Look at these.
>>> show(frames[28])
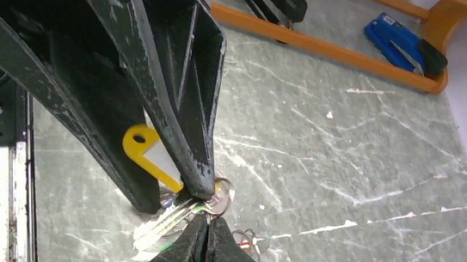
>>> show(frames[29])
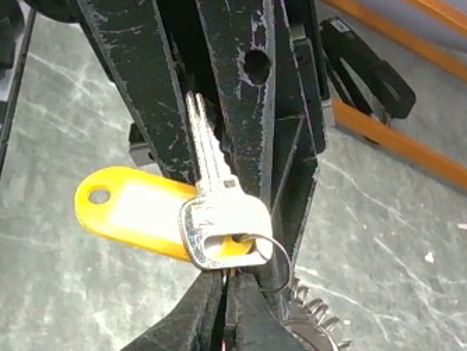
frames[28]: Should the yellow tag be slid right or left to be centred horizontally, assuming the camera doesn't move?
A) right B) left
A
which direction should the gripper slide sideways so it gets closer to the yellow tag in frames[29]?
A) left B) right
A
